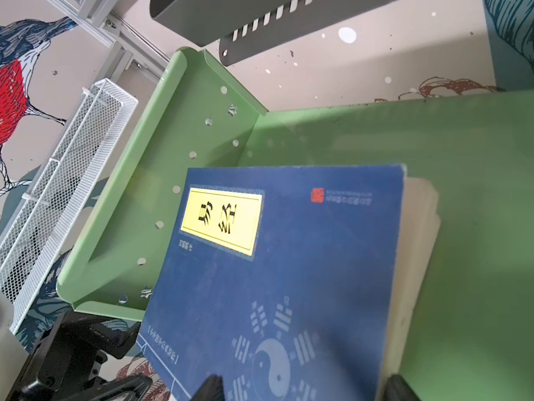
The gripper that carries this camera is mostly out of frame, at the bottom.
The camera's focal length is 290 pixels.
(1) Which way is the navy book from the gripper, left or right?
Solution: Left.
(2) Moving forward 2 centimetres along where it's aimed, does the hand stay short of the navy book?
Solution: Yes.
